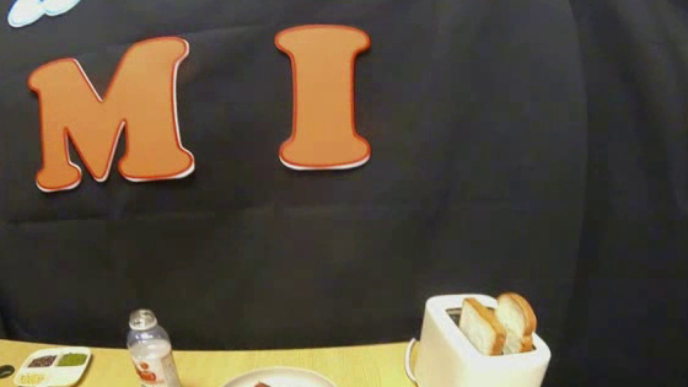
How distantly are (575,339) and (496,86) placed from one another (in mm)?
644

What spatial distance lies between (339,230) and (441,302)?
0.811 feet

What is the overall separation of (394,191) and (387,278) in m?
0.190

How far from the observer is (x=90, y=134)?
64.0 cm

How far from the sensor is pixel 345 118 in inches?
27.26

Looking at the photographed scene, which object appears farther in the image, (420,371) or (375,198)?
(375,198)

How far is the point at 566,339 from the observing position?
75.5cm

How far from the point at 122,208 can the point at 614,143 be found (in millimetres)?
982

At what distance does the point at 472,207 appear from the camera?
735 mm

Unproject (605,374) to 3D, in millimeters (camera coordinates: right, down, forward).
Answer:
(579, 405, 626)

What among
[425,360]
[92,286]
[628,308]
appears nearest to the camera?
[425,360]

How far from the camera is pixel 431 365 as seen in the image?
500mm

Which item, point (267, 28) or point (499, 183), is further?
point (499, 183)

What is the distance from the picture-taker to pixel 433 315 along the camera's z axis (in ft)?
1.725

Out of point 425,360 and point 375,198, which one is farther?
point 375,198

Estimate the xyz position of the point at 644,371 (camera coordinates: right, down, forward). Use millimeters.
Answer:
(611, 357, 531)

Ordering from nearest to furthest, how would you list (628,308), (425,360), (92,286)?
(425,360)
(628,308)
(92,286)

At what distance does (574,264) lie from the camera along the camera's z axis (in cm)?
76.9

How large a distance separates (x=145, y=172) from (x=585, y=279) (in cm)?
93.3

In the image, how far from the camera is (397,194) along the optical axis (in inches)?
28.32

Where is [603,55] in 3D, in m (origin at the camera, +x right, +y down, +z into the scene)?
(0.542, -0.354, 0.647)

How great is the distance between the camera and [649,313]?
55.4 cm

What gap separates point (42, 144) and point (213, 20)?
44.0 cm
